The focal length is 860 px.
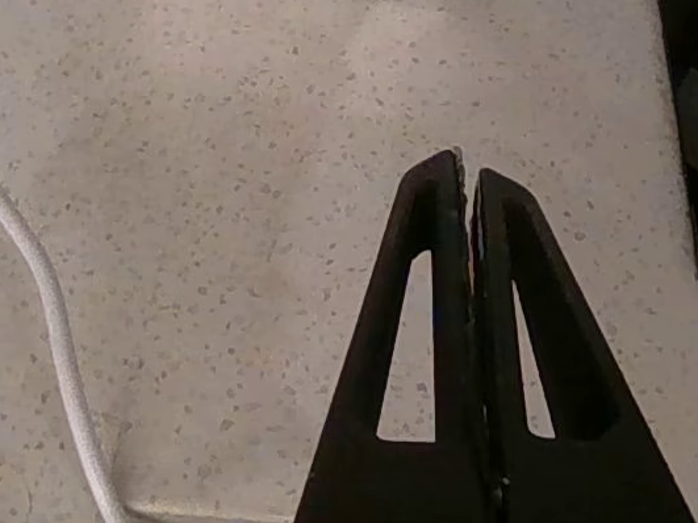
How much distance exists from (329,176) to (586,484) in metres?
0.273

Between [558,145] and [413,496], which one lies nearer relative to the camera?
[413,496]

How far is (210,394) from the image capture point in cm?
29.9

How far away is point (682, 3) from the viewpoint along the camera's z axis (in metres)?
0.404

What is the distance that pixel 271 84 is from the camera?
1.214 feet

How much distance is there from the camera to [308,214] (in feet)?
1.106

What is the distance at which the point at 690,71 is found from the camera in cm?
38.2

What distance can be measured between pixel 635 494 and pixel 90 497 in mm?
235

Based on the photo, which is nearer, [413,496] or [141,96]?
[413,496]

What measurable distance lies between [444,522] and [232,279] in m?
0.249

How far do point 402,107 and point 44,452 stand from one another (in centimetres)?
19.6

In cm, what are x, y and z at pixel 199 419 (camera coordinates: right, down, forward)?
(-5.0, 5.3, 29.4)

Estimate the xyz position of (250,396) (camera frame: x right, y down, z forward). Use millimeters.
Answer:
(-34, 46, 299)

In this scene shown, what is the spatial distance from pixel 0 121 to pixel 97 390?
12.9cm

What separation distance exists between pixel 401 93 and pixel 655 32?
130mm

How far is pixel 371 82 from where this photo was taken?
1.227 ft

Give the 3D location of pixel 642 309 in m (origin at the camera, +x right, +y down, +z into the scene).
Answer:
(0.112, 0.018, 0.324)

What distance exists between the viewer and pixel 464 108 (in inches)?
14.53

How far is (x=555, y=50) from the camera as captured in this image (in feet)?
1.276

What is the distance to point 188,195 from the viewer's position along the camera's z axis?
33.9 centimetres
